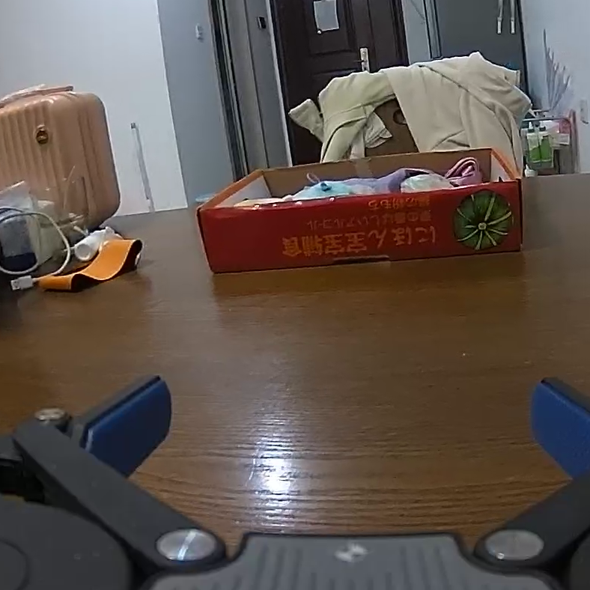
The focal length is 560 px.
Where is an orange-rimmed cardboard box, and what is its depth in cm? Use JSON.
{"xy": [465, 219], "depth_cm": 52.6}
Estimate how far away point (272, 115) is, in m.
4.87
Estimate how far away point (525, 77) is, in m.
3.09
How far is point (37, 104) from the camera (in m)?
0.73
